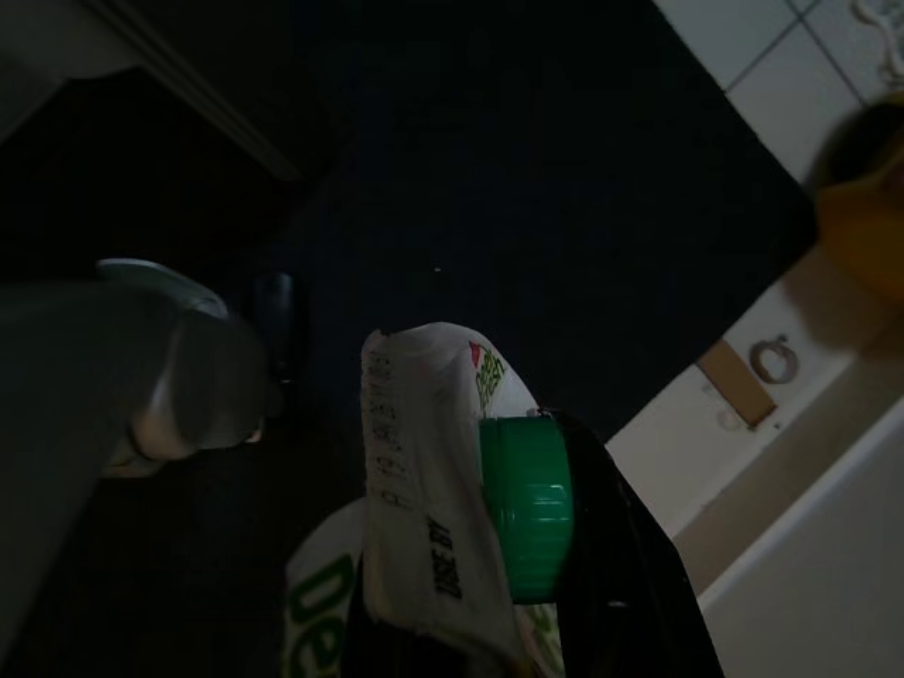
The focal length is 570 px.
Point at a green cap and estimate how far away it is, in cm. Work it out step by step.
Location: (526, 502)
Endpoints: (521, 416), (538, 604)
Size in the image = √((538 − 521)² + (604 − 416)²) = 189 px
True size ≈ 2.4 cm
Distance = focal length × true size / size in the image = 570 × 2.4 / 189 = 7.2 cm
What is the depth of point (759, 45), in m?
0.691
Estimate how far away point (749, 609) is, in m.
0.608
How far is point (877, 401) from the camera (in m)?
0.663
